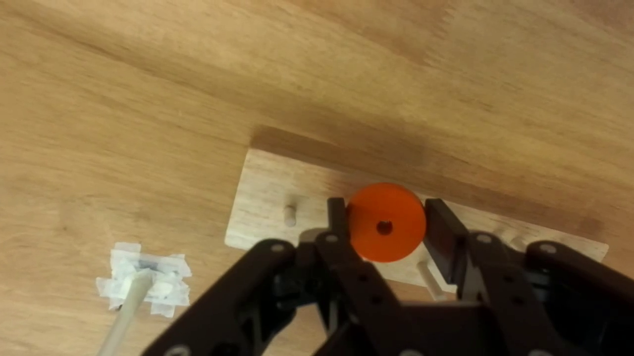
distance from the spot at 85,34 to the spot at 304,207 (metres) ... 0.12
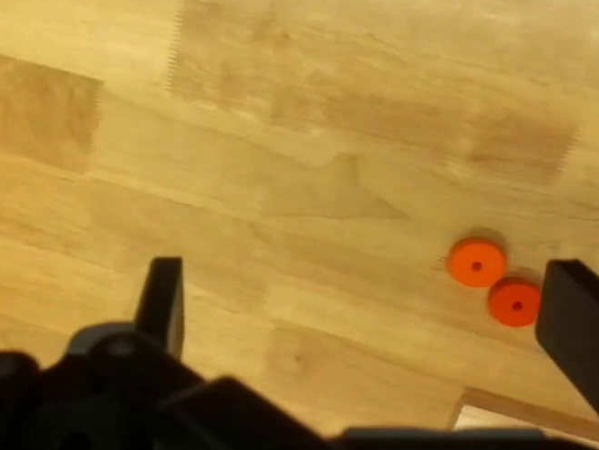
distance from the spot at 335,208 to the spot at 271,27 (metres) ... 0.14
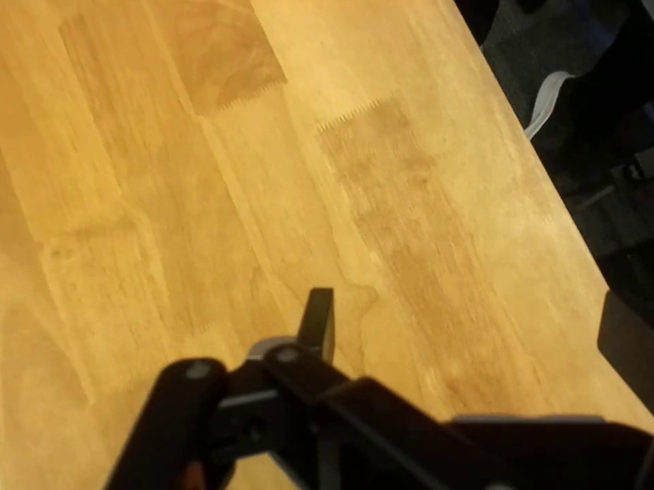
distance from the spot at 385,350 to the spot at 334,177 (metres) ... 0.14
